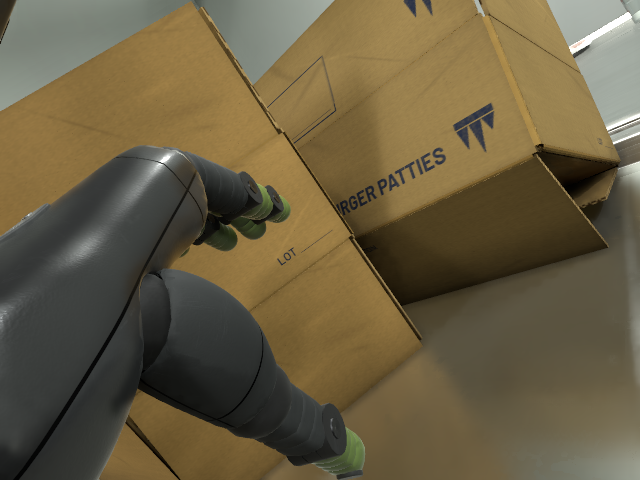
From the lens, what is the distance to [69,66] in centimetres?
249.2

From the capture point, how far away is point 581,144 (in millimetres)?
316

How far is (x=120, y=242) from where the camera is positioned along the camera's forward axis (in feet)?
0.301

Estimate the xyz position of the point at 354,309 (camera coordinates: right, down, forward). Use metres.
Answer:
(0.026, 0.052, 0.320)

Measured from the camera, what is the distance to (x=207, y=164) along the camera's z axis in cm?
15.1

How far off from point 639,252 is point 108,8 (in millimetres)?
3253

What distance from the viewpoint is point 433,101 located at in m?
0.298

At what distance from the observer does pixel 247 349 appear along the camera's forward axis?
106 millimetres

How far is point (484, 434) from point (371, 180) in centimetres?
19.5

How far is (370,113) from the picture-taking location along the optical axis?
0.337 metres

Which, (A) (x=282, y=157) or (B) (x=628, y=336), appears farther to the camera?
(A) (x=282, y=157)

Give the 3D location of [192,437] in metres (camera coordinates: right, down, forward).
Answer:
(-0.088, 0.136, 0.297)

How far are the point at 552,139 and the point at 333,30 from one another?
0.201 meters

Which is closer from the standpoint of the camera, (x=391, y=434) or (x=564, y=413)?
(x=564, y=413)

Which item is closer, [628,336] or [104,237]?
[104,237]

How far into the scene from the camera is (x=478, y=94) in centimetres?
27.6

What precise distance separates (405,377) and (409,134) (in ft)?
0.575

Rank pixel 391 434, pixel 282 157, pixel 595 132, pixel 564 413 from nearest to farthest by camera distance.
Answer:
pixel 564 413
pixel 391 434
pixel 282 157
pixel 595 132

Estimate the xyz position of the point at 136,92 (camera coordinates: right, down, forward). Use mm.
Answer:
(-119, -96, 280)

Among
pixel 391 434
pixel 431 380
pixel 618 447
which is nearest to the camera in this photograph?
pixel 618 447

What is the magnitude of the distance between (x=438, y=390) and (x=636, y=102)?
487 mm

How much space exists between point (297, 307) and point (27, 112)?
8.37 inches

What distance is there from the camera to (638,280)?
0.250 m
